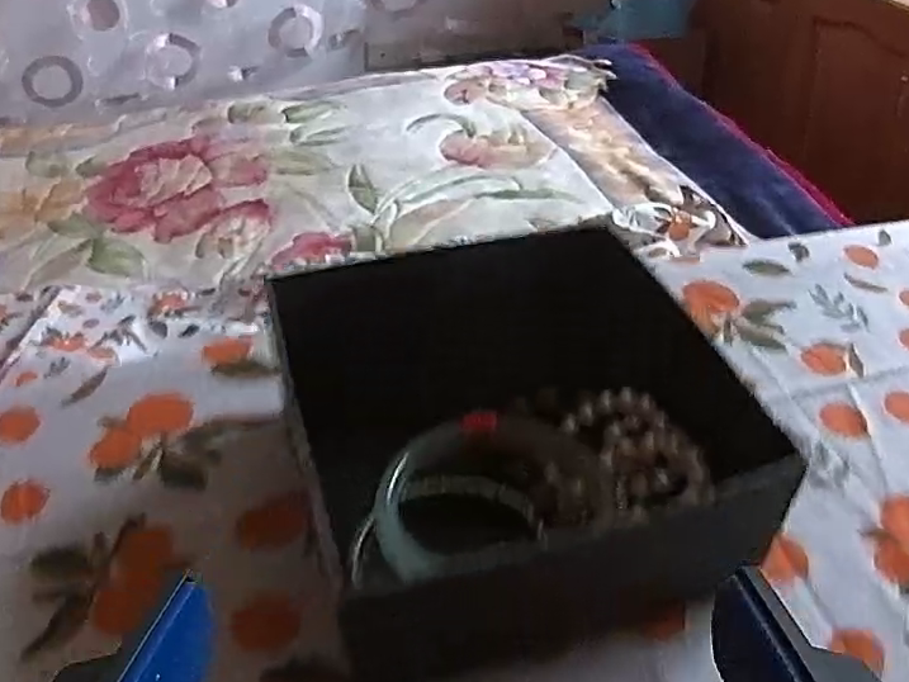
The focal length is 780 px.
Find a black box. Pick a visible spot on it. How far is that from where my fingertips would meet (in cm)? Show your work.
Where the fingertips would meet: pixel (463, 580), depth ≈ 13.1 cm
Black box: pixel (392, 346), depth ≈ 27.0 cm
Forward = object depth - fingertip depth = 27.0 - 13.1 = 13.9 cm
Right of the fingertips ≈ -2.5 cm
Down from the fingertips ≈ -4.5 cm
Total distance = √(forward² + right² + down²) = √(13.9² + (-2.5)² + (-4.5)²) = 14.8 cm
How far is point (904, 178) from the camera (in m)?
1.345
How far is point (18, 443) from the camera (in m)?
0.267
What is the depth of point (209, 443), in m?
0.271
